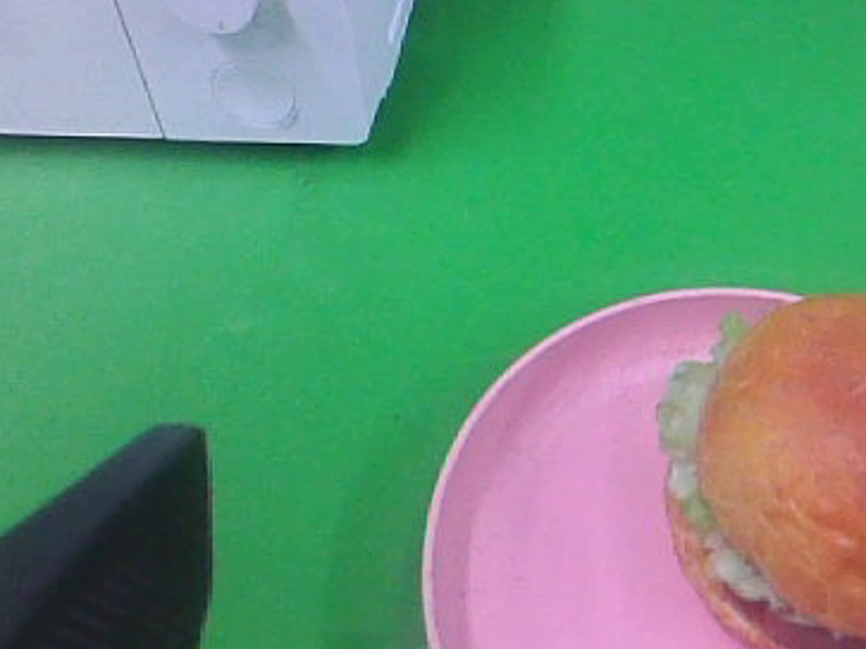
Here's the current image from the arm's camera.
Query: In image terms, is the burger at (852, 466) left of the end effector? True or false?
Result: False
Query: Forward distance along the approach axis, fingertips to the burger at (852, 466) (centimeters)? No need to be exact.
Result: Around 16 centimeters
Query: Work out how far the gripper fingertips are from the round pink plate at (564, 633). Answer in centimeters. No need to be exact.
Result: Around 28 centimeters
